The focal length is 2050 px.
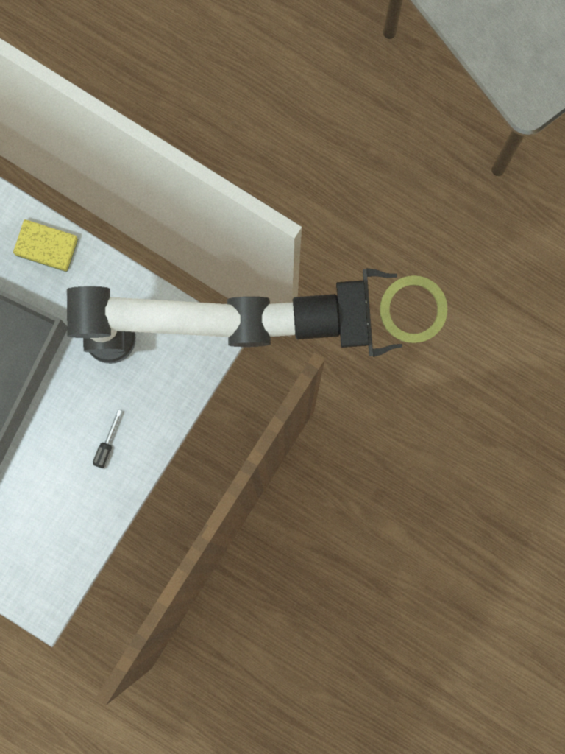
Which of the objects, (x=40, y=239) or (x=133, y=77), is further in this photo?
(x=133, y=77)

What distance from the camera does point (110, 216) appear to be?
4.25 m

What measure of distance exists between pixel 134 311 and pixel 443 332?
1.40 metres

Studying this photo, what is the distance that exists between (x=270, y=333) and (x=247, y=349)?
1.21 meters

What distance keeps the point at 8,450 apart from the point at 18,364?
0.480 ft

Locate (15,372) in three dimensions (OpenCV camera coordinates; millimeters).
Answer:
(-451, -8, 3468)

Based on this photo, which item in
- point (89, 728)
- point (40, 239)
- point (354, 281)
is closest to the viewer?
point (354, 281)

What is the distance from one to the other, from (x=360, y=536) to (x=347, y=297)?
50.04 inches

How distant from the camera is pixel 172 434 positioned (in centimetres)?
346.2

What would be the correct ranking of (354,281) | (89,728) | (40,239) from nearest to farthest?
(354,281)
(40,239)
(89,728)

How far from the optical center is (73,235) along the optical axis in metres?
3.46

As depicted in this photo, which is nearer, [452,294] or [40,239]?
[40,239]

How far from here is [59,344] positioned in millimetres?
3474

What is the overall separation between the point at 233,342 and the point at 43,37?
59.73 inches

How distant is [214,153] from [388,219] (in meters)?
0.40

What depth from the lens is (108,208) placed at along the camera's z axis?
4.13 m

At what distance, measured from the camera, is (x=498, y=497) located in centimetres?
435.4

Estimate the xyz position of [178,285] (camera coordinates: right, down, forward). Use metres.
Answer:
(-0.223, -0.196, 4.395)

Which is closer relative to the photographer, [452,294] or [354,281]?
[354,281]

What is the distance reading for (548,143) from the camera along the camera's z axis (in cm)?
442.3

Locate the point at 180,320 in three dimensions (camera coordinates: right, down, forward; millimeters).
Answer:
(-155, -86, 3131)

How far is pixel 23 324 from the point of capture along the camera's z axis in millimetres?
3476

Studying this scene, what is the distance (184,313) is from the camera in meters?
3.13
